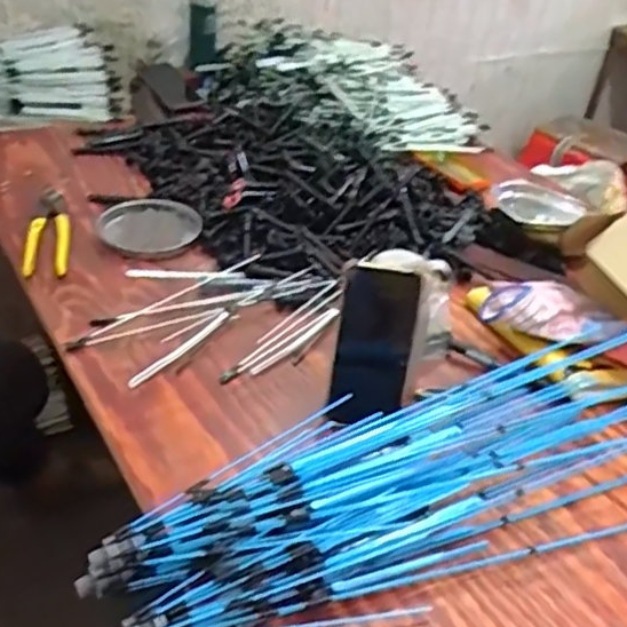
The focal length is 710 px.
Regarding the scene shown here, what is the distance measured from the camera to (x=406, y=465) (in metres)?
0.585

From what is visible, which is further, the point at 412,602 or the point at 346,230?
the point at 346,230

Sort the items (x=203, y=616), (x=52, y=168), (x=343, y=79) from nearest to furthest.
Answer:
(x=203, y=616) → (x=52, y=168) → (x=343, y=79)

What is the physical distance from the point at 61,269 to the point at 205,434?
12.51 inches

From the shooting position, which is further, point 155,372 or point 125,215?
point 125,215

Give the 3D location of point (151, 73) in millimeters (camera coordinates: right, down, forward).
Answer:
(-326, -483, 1430)

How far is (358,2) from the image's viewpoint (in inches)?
66.30

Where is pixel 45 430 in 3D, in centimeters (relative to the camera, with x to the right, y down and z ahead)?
(-56.4, 24.6, 149.9)

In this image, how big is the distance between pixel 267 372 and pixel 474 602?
0.309 metres

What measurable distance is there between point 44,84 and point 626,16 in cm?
192.5

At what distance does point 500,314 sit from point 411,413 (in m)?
0.242

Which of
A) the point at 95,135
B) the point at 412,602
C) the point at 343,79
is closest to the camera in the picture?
the point at 412,602

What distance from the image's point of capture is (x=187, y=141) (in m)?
1.144

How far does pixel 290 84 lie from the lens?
131.4 cm

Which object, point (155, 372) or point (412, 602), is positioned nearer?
point (412, 602)

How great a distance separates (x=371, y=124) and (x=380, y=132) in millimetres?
22

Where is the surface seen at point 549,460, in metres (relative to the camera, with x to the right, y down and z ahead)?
(0.206, 0.128, 0.625)

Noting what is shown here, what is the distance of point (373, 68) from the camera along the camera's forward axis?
1.402m

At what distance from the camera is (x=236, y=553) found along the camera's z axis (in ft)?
1.711

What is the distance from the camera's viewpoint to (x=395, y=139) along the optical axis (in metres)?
1.228

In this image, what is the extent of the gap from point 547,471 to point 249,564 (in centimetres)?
27.3

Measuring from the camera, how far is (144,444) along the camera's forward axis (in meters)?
0.661

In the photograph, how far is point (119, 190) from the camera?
1049 millimetres
